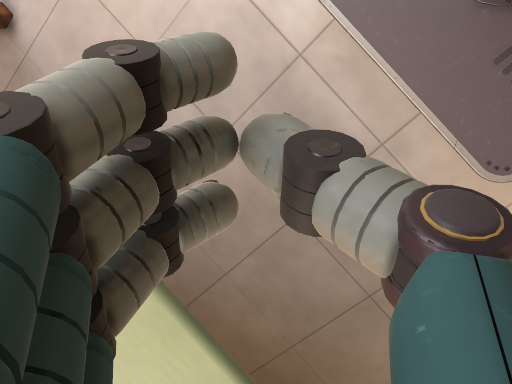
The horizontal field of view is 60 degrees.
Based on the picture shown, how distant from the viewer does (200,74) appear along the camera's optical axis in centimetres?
16.2

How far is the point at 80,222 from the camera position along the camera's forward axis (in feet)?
0.438

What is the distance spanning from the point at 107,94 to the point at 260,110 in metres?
1.043

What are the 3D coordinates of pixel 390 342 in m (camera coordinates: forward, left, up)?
(0.118, -0.036, -0.040)

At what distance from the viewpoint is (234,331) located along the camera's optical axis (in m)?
1.395

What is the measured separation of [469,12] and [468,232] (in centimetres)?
71.6

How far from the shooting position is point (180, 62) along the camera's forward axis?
156mm

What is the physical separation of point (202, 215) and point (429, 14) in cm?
68.0

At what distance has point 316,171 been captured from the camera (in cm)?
15.5

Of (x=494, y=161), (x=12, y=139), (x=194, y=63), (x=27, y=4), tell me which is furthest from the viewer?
(x=27, y=4)

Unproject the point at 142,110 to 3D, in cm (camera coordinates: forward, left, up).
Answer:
(14.5, 3.7, 2.7)

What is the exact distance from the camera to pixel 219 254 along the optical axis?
1.328m

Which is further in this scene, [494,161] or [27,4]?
[27,4]

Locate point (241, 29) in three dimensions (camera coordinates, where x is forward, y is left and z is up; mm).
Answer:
(1110, 36, 409)

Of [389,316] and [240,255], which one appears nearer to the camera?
[389,316]

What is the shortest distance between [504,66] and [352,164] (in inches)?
27.47

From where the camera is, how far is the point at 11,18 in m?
1.307

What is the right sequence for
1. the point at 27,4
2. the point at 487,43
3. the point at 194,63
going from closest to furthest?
the point at 194,63 → the point at 487,43 → the point at 27,4

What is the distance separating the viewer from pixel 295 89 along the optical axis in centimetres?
111.1

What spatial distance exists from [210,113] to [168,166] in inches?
41.57

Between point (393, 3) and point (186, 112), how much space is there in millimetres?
652

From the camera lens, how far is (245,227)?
127.3cm

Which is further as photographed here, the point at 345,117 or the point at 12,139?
the point at 345,117
